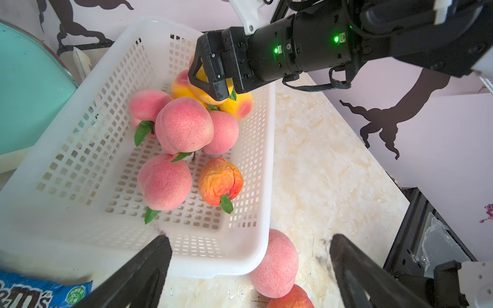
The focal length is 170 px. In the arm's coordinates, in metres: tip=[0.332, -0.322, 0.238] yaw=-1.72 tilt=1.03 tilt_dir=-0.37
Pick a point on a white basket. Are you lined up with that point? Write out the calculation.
White basket: pixel (72, 209)
Spot straight below the gripper: (207, 249)
Error right in the picture ≈ -0.160 m
Error up in the picture ≈ 0.039 m
Picture right, in the arm's axes = (cos(yaw), sin(yaw)) = (cos(-1.72), sin(-1.72)) = (-0.149, -0.989)
Picture up, in the arm's axes = (-sin(yaw), cos(yaw)) = (0.989, -0.149)
Move = error right · picture right + error up · picture up = -0.160 · (-0.149, -0.989) + 0.039 · (0.989, -0.149) = (0.062, 0.152) m
New position = tip + move = (0.332, -0.322) + (0.062, 0.152) = (0.394, -0.170) m
Length of the move = √(0.062² + 0.152²) = 0.164 m
Lined up (within 0.02 m)? 0.164 ≥ 0.02, so no
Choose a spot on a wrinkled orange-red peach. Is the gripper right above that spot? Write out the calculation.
Wrinkled orange-red peach: pixel (219, 179)
Spot straight below the gripper: (207, 249)
Error right in the picture ≈ 0.007 m
Error up in the picture ≈ 0.087 m
Picture right, in the arm's axes = (cos(yaw), sin(yaw)) = (cos(-1.72), sin(-1.72)) = (-0.149, -0.989)
Picture up, in the arm's axes = (-sin(yaw), cos(yaw)) = (0.989, -0.149)
Move = error right · picture right + error up · picture up = 0.007 · (-0.149, -0.989) + 0.087 · (0.989, -0.149) = (0.085, -0.020) m
New position = tip + move = (0.332, -0.322) + (0.085, -0.020) = (0.417, -0.342) m
Length of the move = √(0.085² + (-0.020)²) = 0.087 m
Lined up (within 0.02 m)? 0.087 ≥ 0.02, so no
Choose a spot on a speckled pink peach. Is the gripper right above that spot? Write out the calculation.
Speckled pink peach: pixel (273, 277)
Spot straight below the gripper: (207, 249)
Error right in the picture ≈ 0.090 m
Error up in the picture ≈ -0.030 m
Picture right, in the arm's axes = (cos(yaw), sin(yaw)) = (cos(-1.72), sin(-1.72)) = (-0.149, -0.989)
Picture up, in the arm's axes = (-sin(yaw), cos(yaw)) = (0.989, -0.149)
Move = error right · picture right + error up · picture up = 0.090 · (-0.149, -0.989) + (-0.030) · (0.989, -0.149) = (-0.043, -0.085) m
New position = tip + move = (0.332, -0.322) + (-0.043, -0.085) = (0.289, -0.407) m
Length of the move = √((-0.043)² + (-0.085)²) = 0.095 m
Lined up (within 0.02 m)? 0.095 ≥ 0.02, so no
